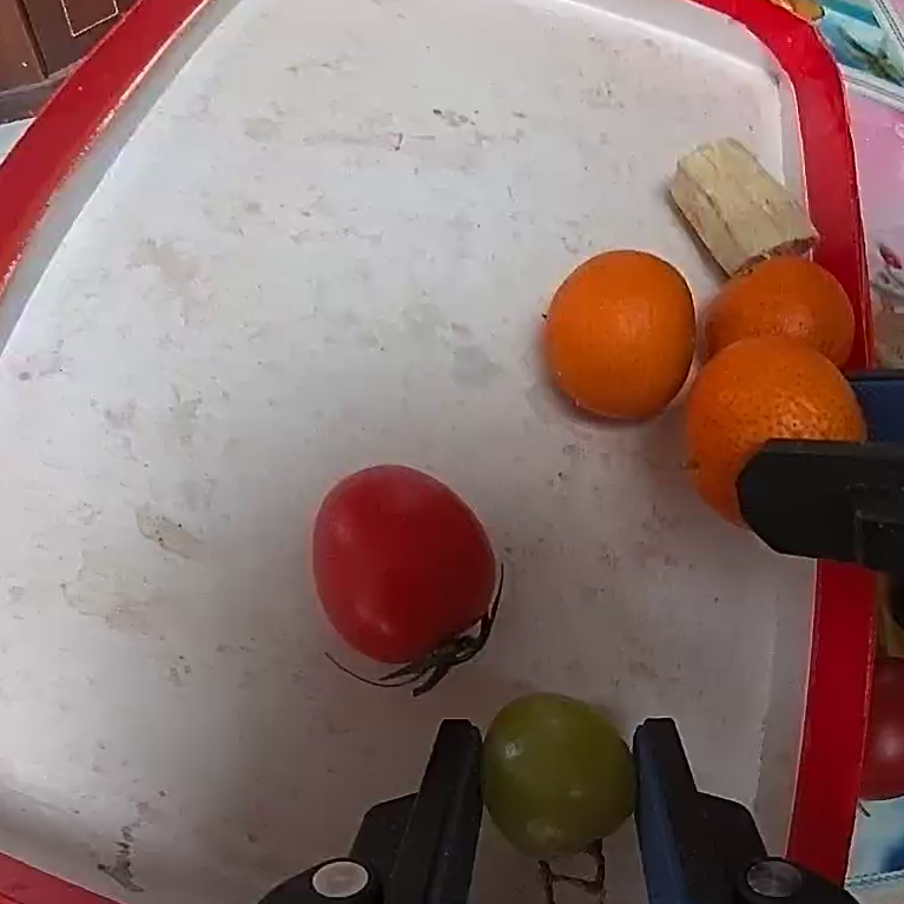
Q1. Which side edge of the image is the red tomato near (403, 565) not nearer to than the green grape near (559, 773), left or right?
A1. right

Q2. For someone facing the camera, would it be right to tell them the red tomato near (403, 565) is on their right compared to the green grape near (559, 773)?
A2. yes

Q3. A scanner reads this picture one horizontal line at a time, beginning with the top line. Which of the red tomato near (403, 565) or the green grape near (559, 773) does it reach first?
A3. the red tomato

